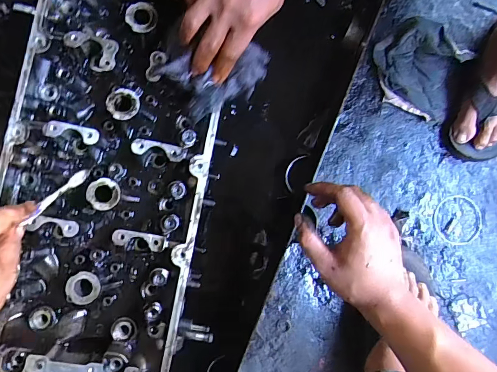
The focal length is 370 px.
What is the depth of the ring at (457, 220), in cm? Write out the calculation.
Edges: (457, 195), (457, 245)
Physical size ≈ 7.9 cm
Apparent size = 245 − 195 = 50 px
Distance = focal length × physical size / apparent size = 370 × 7.9 / 50 = 58.5 cm
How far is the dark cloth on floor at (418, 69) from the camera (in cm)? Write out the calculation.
Edges: (441, 23), (399, 108)
Physical size ≈ 14.7 cm
Apparent size = √((441 − 399)² + (108 − 23)²) = 95 px
Distance = focal length × physical size / apparent size = 370 × 14.7 / 95 = 57.3 cm
